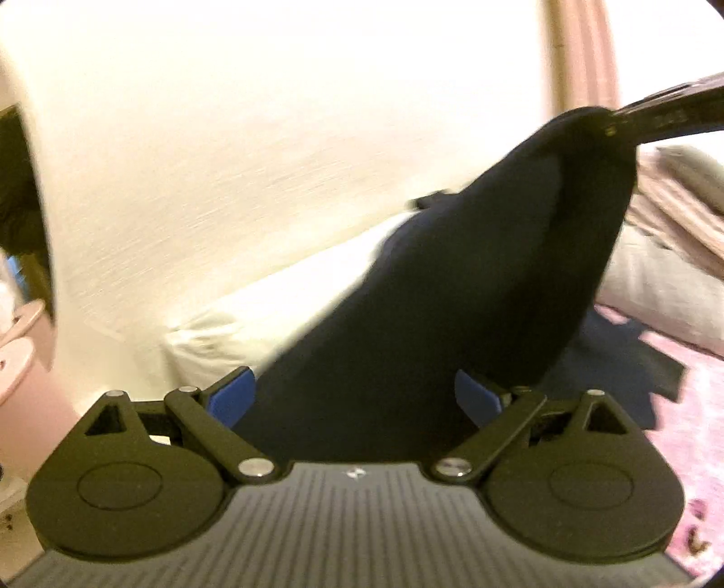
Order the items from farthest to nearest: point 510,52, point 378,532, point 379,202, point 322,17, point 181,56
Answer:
point 510,52 > point 379,202 > point 322,17 > point 181,56 > point 378,532

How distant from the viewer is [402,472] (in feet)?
0.199

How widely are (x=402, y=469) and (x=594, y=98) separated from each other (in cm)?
203.5

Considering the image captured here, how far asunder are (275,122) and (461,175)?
540mm

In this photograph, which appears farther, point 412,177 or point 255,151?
point 412,177

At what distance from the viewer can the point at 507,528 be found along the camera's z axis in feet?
0.141

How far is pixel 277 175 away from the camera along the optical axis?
48.7 cm

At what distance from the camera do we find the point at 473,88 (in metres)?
0.764

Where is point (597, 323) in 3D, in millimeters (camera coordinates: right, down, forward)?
(333, 41, 382)

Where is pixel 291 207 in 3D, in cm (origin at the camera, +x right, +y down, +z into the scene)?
(-10.0, -13.5, 52.0)

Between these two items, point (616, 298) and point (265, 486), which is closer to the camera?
point (265, 486)

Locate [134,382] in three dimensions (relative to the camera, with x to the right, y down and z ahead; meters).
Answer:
(-0.312, 0.125, 0.397)

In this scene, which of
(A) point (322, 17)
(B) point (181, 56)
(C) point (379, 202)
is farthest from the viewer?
(C) point (379, 202)

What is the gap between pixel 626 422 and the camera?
0.064m

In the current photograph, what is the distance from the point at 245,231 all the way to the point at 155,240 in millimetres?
136

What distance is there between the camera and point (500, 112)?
886 millimetres

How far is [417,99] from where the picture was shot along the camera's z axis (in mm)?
642

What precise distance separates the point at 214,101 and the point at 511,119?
958 millimetres

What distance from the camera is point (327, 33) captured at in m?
0.450

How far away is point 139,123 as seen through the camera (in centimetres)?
31.6

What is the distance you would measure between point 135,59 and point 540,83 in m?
1.431

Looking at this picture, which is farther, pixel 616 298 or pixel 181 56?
pixel 616 298

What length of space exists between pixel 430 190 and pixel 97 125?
2.203 ft
